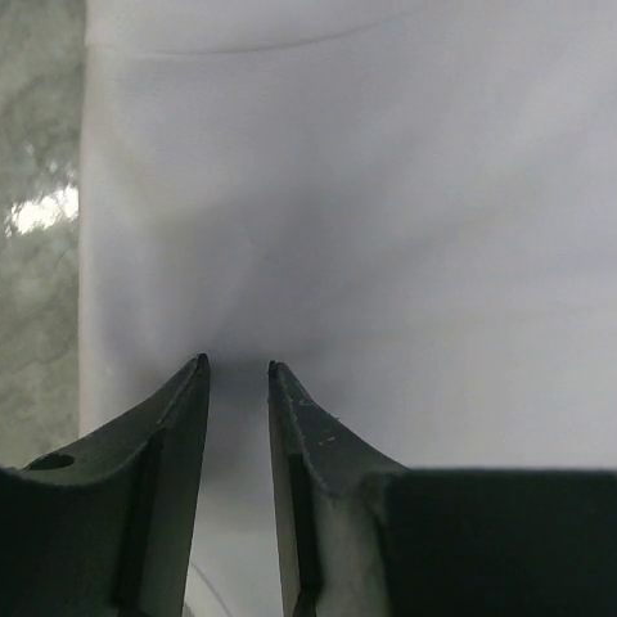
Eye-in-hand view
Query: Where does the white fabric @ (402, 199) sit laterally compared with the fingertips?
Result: Probably 5cm right.
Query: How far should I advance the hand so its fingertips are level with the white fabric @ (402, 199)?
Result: Around 3cm to go.
